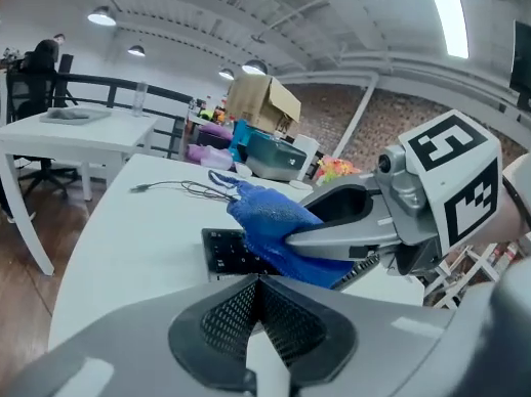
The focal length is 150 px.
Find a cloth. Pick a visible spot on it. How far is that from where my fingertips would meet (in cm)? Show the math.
Where the fingertips would meet: at (266, 274), depth ~ 11.0 cm
Cloth: at (275, 220), depth ~ 13.4 cm
Forward = object depth - fingertip depth = 13.4 - 11.0 = 2.4 cm
Right of the fingertips ~ 0.9 cm
Down from the fingertips ~ -3.9 cm
Straight-line distance = sqrt(forward**2 + right**2 + down**2) = sqrt(2.4**2 + 0.9**2 + (-3.9)**2) = 4.7 cm
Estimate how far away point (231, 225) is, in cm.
25.9
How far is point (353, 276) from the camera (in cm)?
23.9
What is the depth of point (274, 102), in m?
0.751
